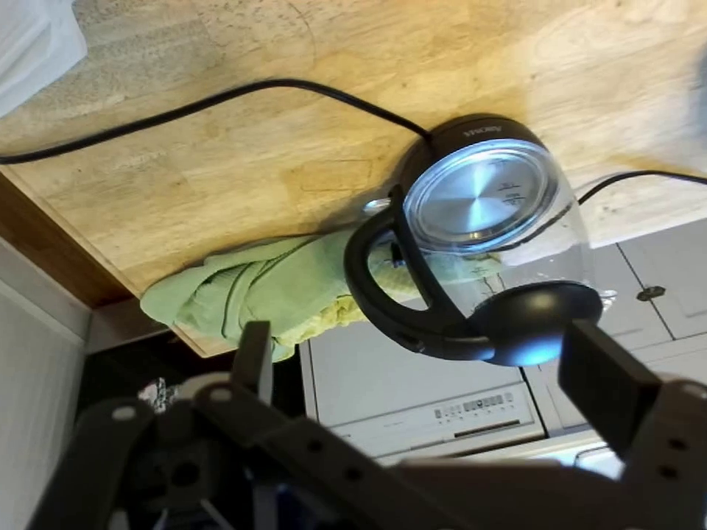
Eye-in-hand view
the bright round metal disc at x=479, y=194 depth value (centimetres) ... 53.6
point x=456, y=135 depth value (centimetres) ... 49.6
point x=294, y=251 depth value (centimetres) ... 59.9
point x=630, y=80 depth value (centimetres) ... 51.8
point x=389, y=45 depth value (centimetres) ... 45.3
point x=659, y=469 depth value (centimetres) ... 8.8
